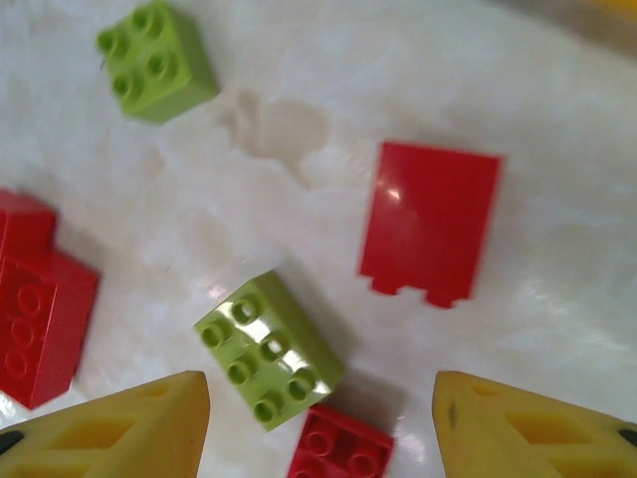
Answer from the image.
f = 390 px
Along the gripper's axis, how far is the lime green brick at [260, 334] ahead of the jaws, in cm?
4.1
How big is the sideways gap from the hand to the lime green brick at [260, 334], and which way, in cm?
2.1 left
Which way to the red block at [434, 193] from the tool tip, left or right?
right
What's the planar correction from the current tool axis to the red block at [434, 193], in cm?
3.0 right and 3.9 up
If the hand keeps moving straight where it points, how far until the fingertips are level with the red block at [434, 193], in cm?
2.9
